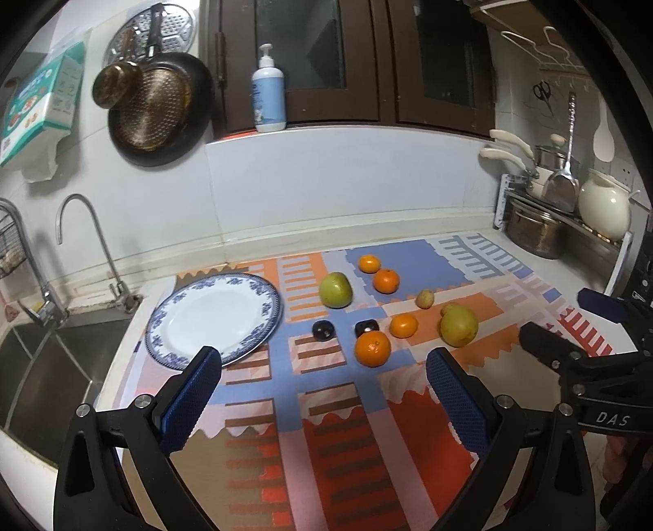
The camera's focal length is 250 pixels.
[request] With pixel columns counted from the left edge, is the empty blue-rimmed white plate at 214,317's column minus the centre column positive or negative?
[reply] Negative.
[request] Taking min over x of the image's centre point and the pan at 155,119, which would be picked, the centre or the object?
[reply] The object.
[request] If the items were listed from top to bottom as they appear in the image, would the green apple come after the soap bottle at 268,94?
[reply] Yes.
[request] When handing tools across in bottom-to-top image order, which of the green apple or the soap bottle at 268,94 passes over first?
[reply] The green apple.
